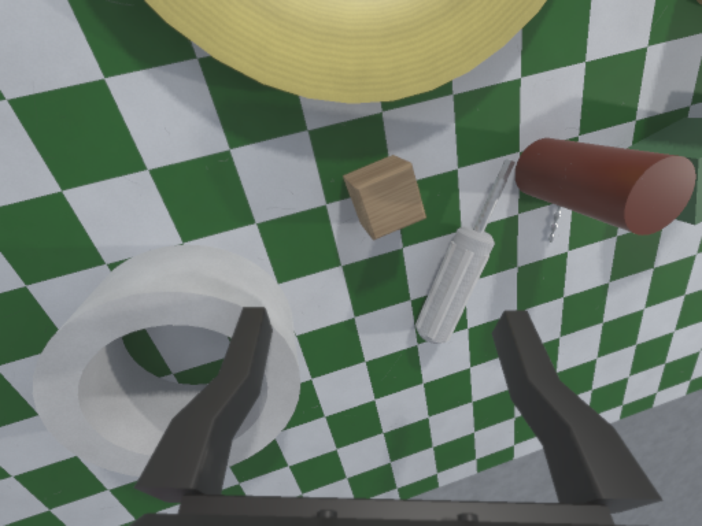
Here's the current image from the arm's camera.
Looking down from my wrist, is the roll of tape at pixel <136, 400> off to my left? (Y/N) Y
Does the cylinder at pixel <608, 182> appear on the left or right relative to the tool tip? right
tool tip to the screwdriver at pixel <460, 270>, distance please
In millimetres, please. around 73 millimetres
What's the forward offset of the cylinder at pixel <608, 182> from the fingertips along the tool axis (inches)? around 1.8 inches
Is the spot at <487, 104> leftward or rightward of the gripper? right
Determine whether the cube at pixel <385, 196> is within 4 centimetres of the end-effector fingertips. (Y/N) N
